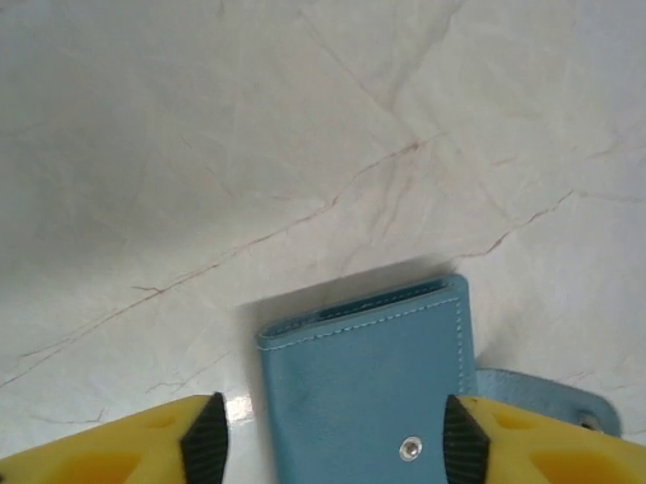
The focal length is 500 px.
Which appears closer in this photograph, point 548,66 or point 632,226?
point 548,66

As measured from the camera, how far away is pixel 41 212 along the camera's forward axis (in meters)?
0.129

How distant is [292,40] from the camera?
150 mm

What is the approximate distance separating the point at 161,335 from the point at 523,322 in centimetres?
14.4

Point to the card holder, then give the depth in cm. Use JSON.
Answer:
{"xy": [358, 410], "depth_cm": 16.2}

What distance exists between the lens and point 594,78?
8.09 inches

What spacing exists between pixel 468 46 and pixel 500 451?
0.150m

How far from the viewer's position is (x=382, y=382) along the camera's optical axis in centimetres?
16.4

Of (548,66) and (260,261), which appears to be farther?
(548,66)

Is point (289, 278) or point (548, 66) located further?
point (548, 66)

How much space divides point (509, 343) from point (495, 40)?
0.119 meters

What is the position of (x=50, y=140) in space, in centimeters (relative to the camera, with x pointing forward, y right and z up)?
(12.8, -7.0, 2.6)

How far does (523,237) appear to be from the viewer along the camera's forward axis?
20.0 centimetres

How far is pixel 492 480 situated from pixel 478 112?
0.471ft

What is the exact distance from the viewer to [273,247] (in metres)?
0.157

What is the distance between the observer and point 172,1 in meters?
0.135

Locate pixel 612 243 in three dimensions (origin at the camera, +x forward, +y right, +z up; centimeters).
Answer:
(22.4, 13.2, -0.1)

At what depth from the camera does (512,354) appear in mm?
206
